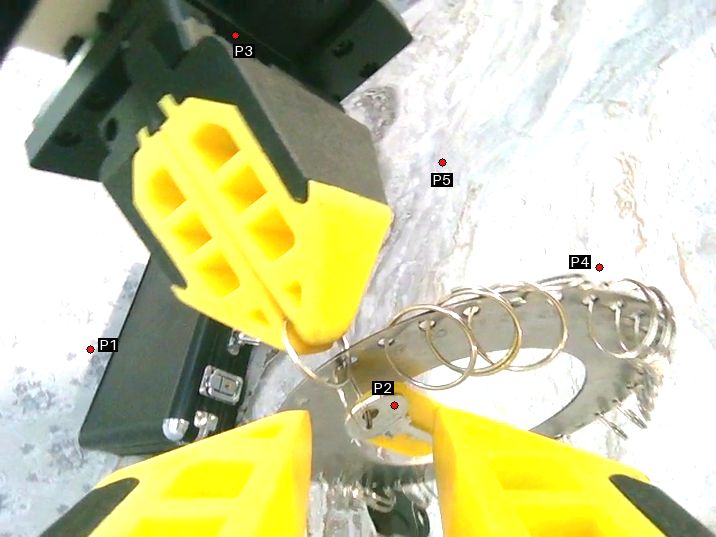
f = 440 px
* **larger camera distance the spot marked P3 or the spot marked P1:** the spot marked P1
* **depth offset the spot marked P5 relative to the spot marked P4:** 5.4 inches
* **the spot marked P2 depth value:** 4.4 inches
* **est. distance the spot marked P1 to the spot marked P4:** 24.7 inches
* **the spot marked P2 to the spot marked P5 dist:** 12.7 inches
